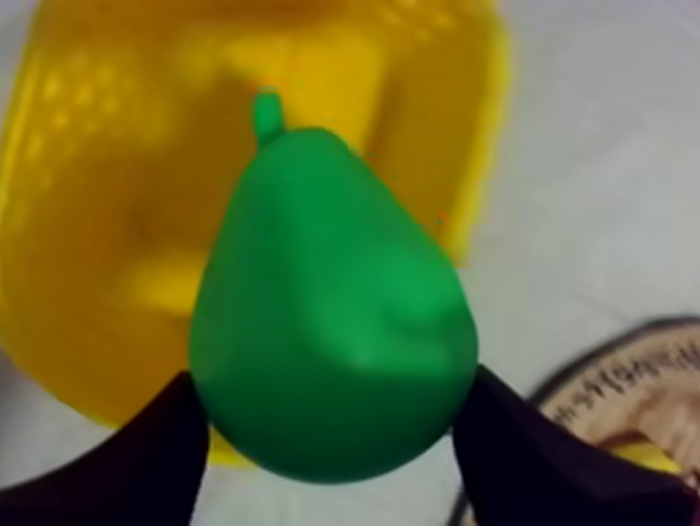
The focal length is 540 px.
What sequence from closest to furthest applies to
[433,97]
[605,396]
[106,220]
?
[433,97]
[106,220]
[605,396]

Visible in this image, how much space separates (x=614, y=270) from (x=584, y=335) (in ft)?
0.15

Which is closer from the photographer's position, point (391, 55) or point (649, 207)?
point (391, 55)

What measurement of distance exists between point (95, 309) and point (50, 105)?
0.10 metres

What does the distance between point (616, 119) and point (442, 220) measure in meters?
0.20

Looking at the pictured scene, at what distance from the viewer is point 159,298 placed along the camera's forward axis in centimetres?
28.5

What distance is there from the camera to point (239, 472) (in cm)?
32.4

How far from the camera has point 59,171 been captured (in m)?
0.24

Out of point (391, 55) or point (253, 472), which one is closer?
point (391, 55)

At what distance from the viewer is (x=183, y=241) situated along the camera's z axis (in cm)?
29.6

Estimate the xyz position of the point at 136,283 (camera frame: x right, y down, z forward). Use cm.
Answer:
(-11.6, 1.1, 27.9)

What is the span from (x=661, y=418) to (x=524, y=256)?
0.17m

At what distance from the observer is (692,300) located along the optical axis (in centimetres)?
33.1

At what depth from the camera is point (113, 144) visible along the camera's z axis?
268 millimetres

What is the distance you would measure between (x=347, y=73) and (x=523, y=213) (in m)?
0.14

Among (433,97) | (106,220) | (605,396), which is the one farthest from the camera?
(605,396)

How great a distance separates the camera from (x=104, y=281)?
0.26m

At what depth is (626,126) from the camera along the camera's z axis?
1.051 ft

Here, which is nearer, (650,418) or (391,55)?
(391,55)

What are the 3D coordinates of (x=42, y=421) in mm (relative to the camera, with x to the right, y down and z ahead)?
(-208, 108, 312)

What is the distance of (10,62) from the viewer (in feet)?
0.96

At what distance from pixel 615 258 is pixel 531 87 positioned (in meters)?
0.12

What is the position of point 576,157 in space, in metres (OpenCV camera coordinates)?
(0.145, -0.067, 0.320)
